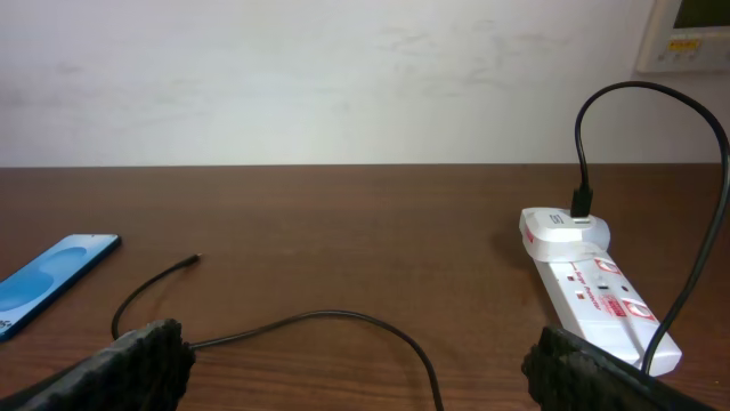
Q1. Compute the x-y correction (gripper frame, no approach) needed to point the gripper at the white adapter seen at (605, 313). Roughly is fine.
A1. right 19 cm, down 13 cm

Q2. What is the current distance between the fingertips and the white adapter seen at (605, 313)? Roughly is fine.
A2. 28 cm

